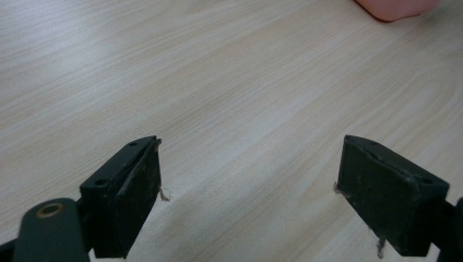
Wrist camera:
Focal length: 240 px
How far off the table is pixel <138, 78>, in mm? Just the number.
0
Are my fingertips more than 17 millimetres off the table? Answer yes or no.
Yes
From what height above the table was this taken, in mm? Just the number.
128
